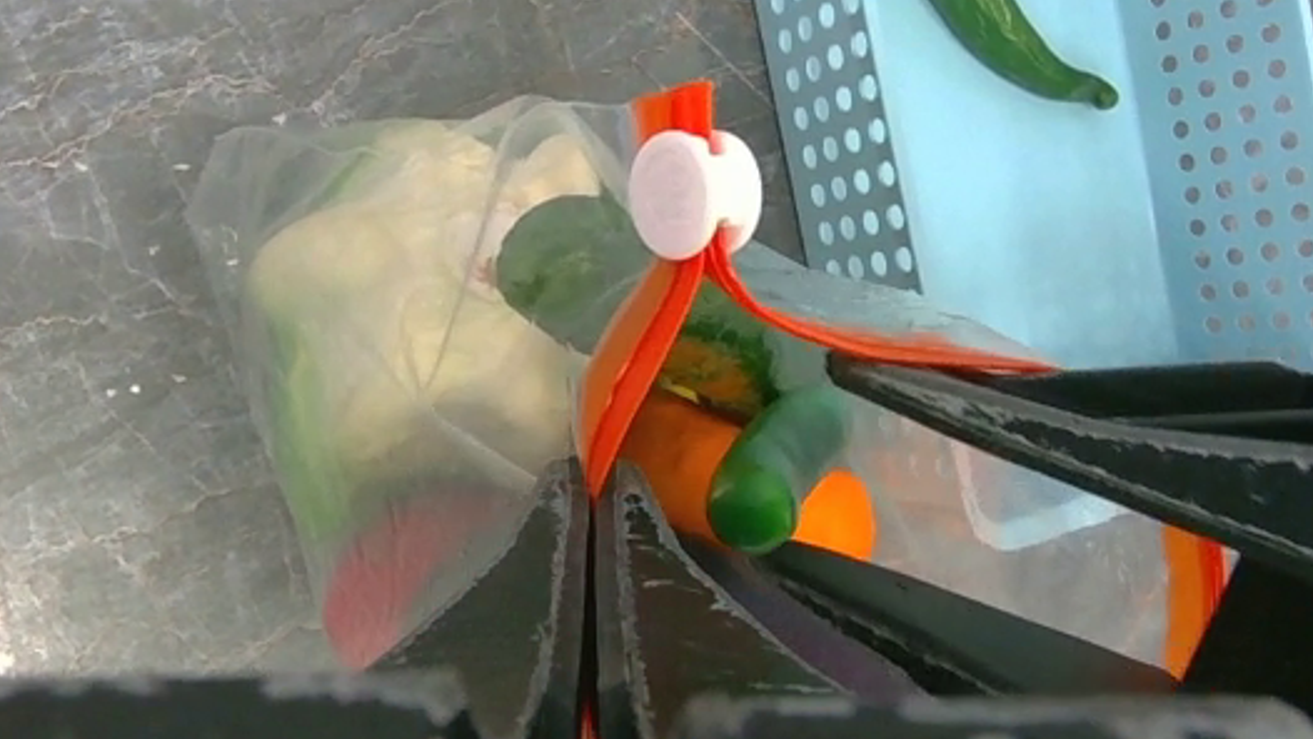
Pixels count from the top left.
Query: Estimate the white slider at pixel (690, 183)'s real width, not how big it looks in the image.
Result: 1.6 cm
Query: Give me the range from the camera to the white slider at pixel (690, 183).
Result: 13.1 cm
